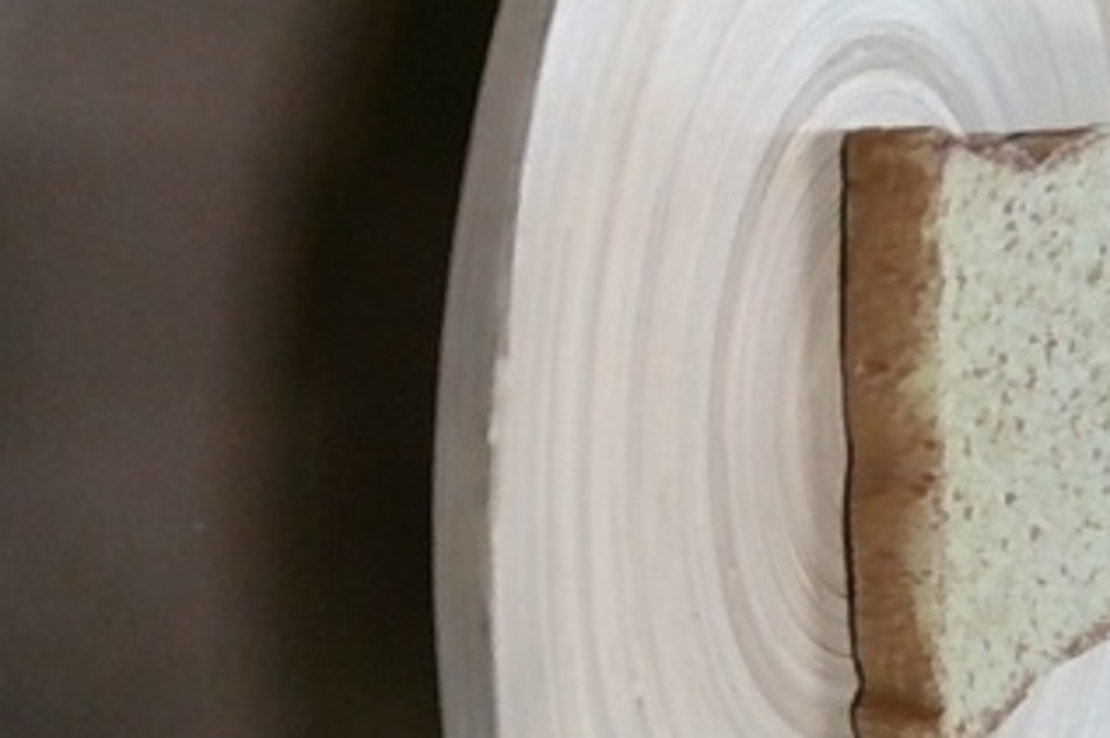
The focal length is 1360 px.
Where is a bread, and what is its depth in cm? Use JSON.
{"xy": [1045, 281], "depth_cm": 26.9}
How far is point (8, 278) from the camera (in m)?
0.137
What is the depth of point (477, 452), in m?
0.130
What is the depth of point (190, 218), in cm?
15.3
